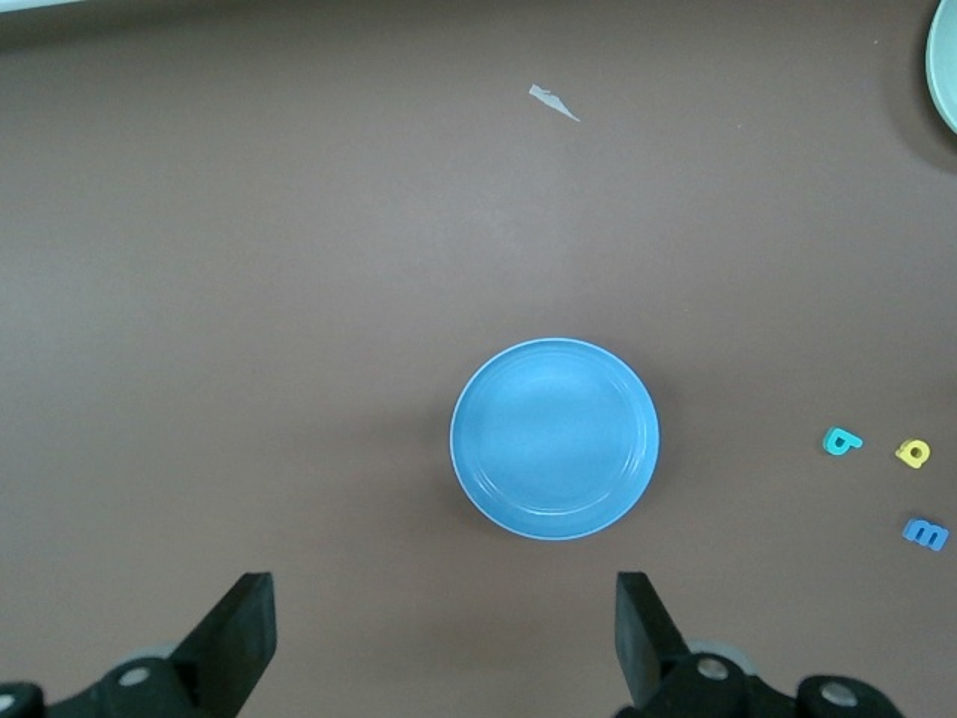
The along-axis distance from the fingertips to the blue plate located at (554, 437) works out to 0.40 m.
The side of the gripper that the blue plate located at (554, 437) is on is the right.
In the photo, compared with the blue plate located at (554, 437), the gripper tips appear lower.
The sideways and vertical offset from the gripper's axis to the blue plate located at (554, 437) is 0.08 m right and 0.04 m down.
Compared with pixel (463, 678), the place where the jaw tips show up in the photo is higher.
